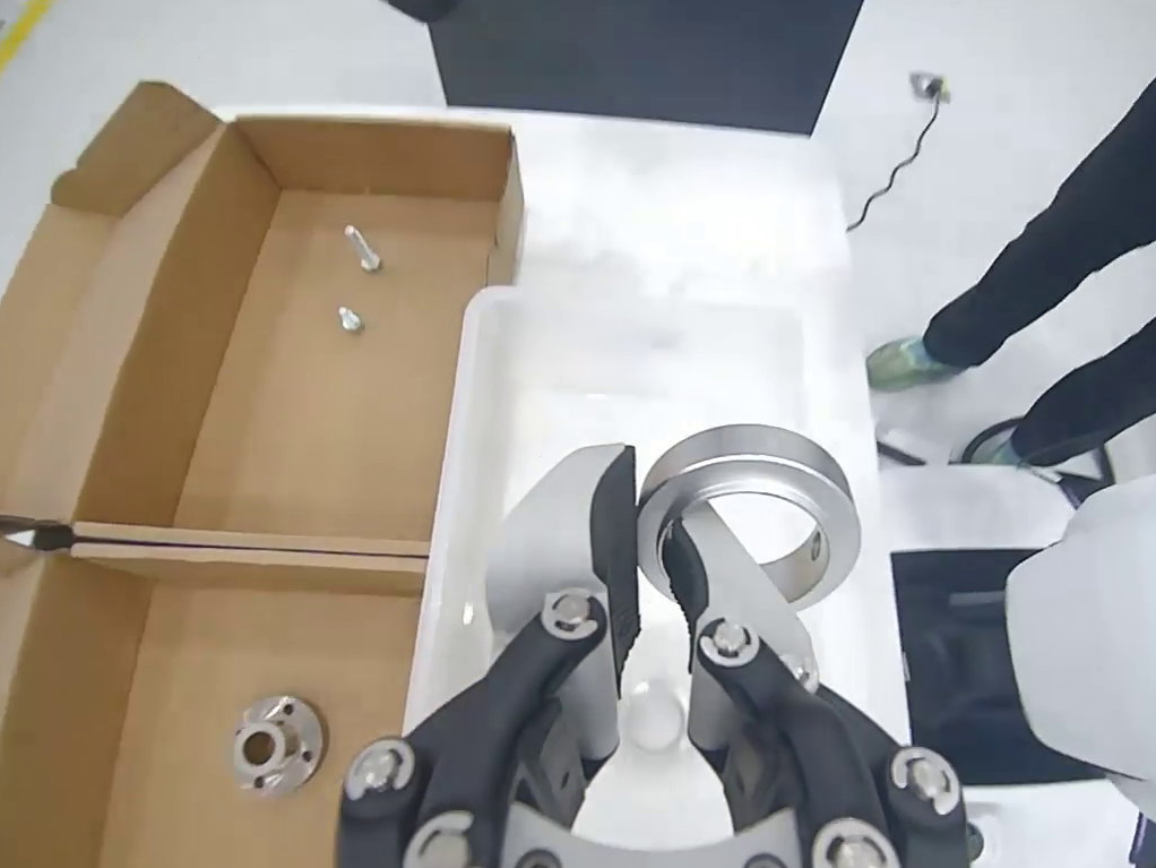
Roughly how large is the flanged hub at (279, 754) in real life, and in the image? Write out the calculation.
Physical size: about 5.5 cm
Edge pixels: (273, 696), (284, 792)
Size in the image = sqrt((284 - 273)^2 + (792 - 696)^2) = 97 px
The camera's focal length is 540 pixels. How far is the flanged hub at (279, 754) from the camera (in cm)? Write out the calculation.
Depth = focal length * physical size / size in the image = 540 * 5.5 / 97 = 30.6 cm
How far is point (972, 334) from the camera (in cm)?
109.0
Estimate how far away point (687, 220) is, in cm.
46.1
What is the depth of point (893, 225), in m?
1.426
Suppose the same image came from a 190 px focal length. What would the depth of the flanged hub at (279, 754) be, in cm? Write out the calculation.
Depth = focal length * physical size / size in the image = 190 * 5.5 / 97 = 10.8 cm
